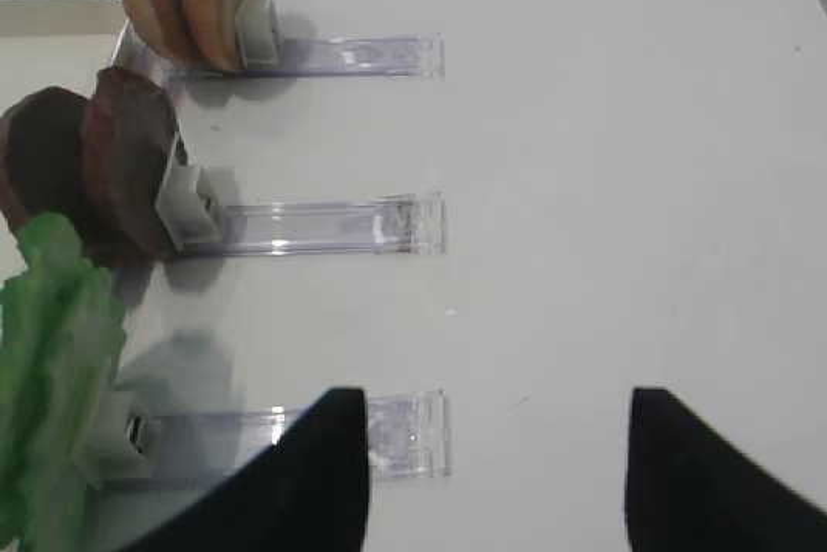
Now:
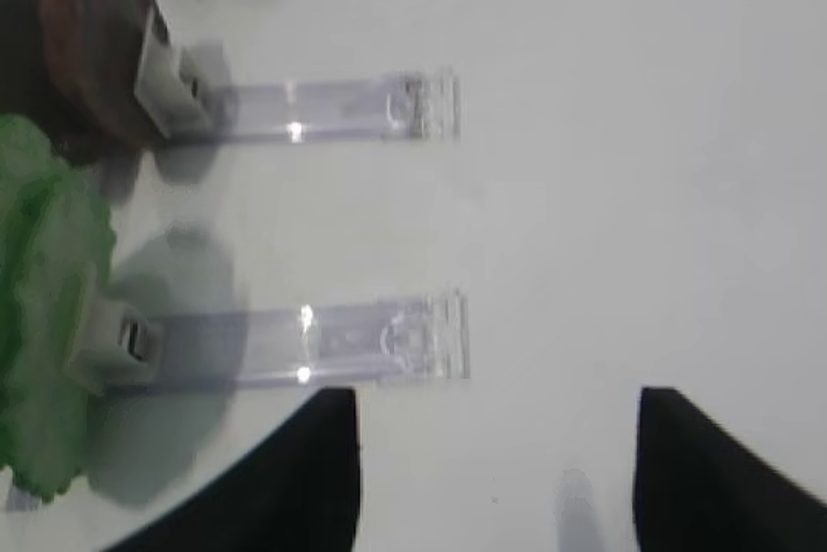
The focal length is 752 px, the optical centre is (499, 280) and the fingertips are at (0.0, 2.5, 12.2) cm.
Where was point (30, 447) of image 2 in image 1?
[38, 518]
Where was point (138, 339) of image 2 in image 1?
[140, 432]
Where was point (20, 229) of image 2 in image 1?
[54, 311]
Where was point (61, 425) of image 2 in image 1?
[64, 507]
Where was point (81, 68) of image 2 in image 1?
[113, 180]
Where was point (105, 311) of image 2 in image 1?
[116, 400]
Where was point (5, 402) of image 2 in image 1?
[26, 468]
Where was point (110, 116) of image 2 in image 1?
[132, 225]
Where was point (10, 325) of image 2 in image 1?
[37, 396]
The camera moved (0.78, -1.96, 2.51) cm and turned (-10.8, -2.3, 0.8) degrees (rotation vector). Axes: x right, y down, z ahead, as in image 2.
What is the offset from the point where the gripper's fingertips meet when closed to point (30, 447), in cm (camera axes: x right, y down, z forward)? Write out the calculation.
Match in image 1: (38, 518)
Lens distortion: small
Without the rotation = (38, 518) rotated by (10.8, 2.3, -0.8) degrees = (98, 371)
Shift in y = 371 - 447 = -76 px
Pixels from centre = 371 - 280 = 91 px
Depth = (focal length * move down - pixels from centre * move ahead) / shift = (752 * (-1.96) - 91 * 2.51) / (-76) = (-1473.92 - 228.41) / (-76) = -1702.33 / (-76) = 22.4 cm
Right of the camera: about -13.8 cm
Down from the camera: about 4.9 cm
From the fingertips = (right, down, depth) - fingertips = (-13.8, 4.9, 22.4) - (0.0, 2.5, 12.2) = (-13.8, 2.4, 10.2) cm
Between the fingers? no
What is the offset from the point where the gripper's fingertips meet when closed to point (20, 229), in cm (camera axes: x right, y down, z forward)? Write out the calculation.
Match in image 1: (54, 311)
Lens distortion: small
Without the rotation = (54, 311) rotated by (10.8, 2.3, -0.8) degrees = (90, 175)
Shift in x = 90 - 20 = 70 px
Pixels from centre = 90 - 499 = -409 px
Depth = (focal length * move right - pixels from centre * move ahead) / shift = (752 * 0.78 - (-409) * 2.51) / 70 = (586.56 - (-1026.59)) / 70 = 1613.15 / 70 = 23.0 cm
Right of the camera: about -14.4 cm
Down from the camera: about -1.6 cm
From the fingertips = (right, down, depth) - fingertips = (-14.4, -1.6, 23.0) - (0.0, 2.5, 12.2) = (-14.4, -4.1, 10.8) cm
Between the fingers? no
